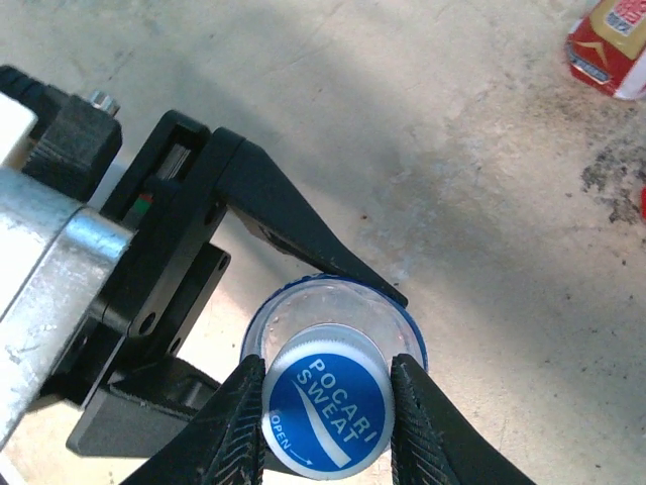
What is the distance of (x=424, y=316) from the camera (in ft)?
0.799

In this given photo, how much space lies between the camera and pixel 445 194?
25.8 centimetres

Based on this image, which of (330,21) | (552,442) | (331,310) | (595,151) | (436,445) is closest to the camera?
(436,445)

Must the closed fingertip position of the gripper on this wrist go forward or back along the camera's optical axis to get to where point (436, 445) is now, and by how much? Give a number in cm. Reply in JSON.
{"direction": "back", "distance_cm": 3.4}

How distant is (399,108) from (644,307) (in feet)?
0.643

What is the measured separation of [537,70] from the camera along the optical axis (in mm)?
271

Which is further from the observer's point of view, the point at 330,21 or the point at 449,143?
the point at 330,21

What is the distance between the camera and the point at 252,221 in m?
0.132

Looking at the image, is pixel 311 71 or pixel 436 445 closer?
pixel 436 445

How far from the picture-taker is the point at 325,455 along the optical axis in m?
0.082

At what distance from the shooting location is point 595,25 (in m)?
0.233

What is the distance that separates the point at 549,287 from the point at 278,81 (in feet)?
0.746

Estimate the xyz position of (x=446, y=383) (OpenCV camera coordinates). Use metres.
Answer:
(0.074, 0.085, 0.235)

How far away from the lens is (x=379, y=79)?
278 millimetres

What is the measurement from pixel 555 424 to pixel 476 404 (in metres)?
0.045

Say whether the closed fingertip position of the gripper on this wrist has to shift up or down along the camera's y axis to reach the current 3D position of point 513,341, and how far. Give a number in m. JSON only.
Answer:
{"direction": "down", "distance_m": 0.028}

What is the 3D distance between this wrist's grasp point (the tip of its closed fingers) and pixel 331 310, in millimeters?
24

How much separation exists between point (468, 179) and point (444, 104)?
2.20 inches

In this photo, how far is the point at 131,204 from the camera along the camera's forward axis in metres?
0.126

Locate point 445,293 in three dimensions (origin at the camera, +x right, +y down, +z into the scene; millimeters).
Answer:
(76, 33, 245)

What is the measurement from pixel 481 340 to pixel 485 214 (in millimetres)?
79

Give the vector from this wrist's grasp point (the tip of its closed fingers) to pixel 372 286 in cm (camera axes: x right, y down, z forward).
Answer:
(1.4, -1.8, 2.9)

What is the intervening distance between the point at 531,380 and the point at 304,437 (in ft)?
0.658

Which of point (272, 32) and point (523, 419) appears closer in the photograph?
point (523, 419)

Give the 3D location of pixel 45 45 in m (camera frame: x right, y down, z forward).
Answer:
(-0.216, -0.151, 0.305)

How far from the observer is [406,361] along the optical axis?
87 millimetres

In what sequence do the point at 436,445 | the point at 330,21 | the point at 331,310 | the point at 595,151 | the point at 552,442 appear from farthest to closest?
the point at 330,21 → the point at 595,151 → the point at 552,442 → the point at 331,310 → the point at 436,445
